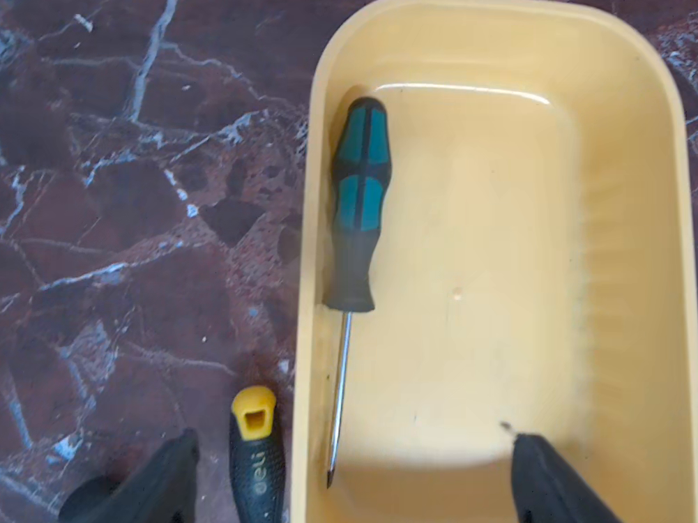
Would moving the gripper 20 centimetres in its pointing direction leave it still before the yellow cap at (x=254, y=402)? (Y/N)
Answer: N
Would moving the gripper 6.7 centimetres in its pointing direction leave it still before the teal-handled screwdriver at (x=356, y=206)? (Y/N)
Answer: Y
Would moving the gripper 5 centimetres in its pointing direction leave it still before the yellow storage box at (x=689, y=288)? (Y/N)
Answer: Y
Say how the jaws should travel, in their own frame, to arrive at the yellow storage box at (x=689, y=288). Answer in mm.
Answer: right by 141 millimetres, down by 33 millimetres, forward by 96 millimetres
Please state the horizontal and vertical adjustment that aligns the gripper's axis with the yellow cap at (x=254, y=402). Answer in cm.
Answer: left by 4.5 centimetres, down by 8.9 centimetres
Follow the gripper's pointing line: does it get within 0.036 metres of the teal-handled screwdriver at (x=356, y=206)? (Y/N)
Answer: Y
